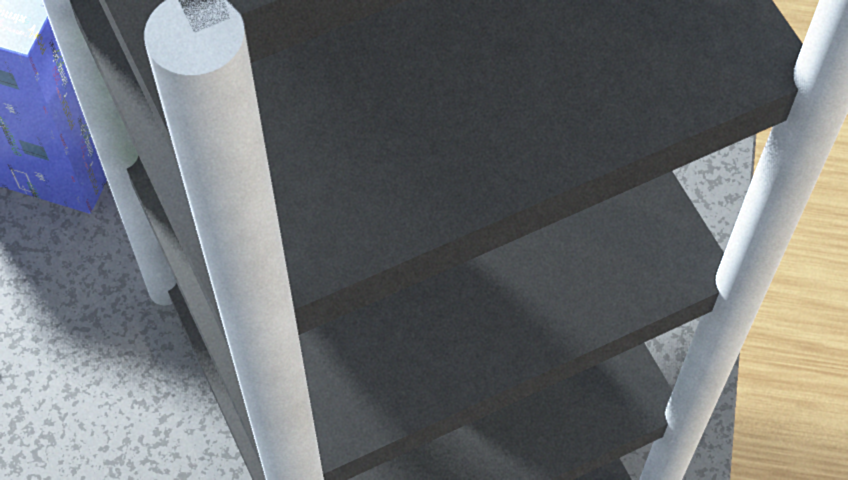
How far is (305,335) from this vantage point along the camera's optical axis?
60.4 centimetres

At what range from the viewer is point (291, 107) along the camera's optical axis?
480 millimetres

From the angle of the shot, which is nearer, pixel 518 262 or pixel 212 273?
pixel 212 273

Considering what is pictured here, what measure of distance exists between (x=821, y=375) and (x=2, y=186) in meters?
0.961

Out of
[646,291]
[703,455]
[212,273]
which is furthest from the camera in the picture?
[703,455]

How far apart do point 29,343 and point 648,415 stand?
0.381 metres

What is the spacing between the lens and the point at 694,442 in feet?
2.463

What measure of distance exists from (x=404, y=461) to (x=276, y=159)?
290 millimetres

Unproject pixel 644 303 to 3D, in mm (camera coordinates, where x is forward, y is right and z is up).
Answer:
(610, 83, -24)

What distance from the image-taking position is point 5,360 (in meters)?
0.929

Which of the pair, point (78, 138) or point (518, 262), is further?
point (78, 138)

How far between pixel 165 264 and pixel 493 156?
0.461 meters

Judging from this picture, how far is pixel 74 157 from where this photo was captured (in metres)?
0.918

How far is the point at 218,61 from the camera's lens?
1.041 ft

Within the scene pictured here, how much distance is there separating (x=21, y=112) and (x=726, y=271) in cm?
43.9

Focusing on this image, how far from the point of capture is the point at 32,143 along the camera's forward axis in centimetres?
90.8

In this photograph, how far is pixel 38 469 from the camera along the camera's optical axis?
900 millimetres

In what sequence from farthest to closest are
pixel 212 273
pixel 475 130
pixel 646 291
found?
pixel 646 291 → pixel 475 130 → pixel 212 273

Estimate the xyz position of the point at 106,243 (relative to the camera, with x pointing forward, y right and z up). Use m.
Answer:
(0.962, -0.188, -0.002)

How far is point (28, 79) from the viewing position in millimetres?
839

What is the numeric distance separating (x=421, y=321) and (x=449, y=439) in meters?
0.145

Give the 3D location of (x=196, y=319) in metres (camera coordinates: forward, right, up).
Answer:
(0.764, -0.107, -0.037)

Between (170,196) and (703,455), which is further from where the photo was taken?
(703,455)
